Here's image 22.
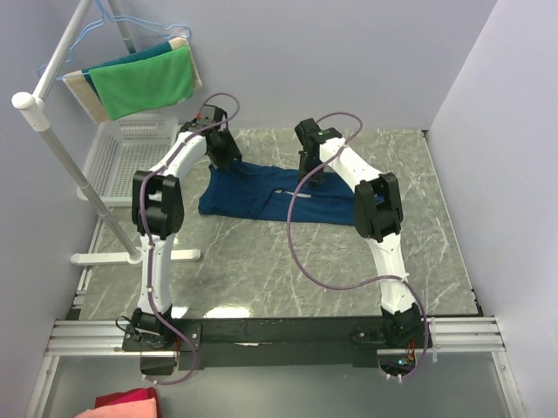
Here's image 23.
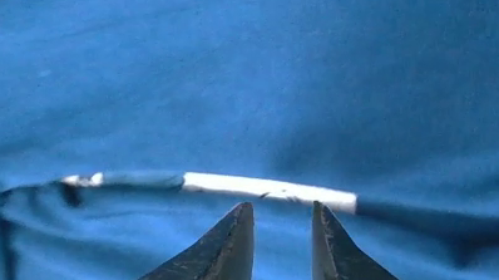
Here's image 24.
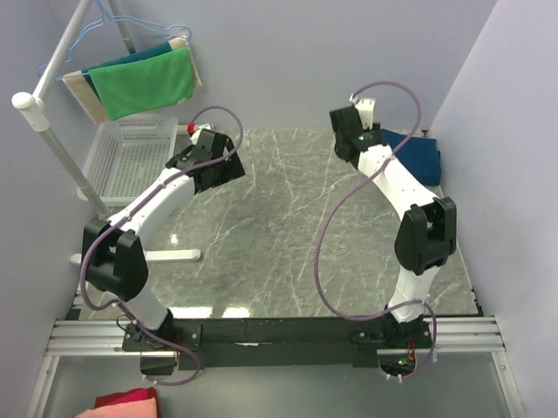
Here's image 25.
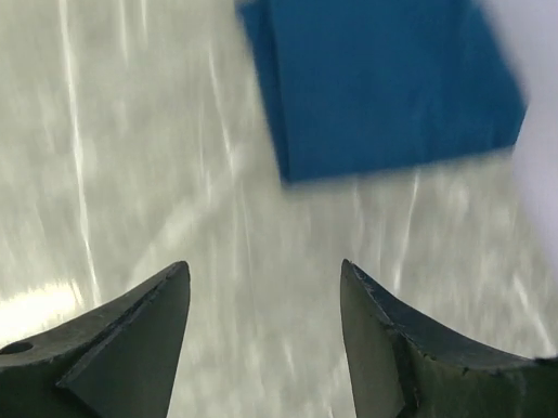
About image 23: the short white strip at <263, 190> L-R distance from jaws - 0.7 centimetres to the left
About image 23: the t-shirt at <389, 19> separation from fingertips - 6.5 centimetres
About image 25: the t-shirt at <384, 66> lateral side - Right
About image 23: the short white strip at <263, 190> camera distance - 17.7 centimetres
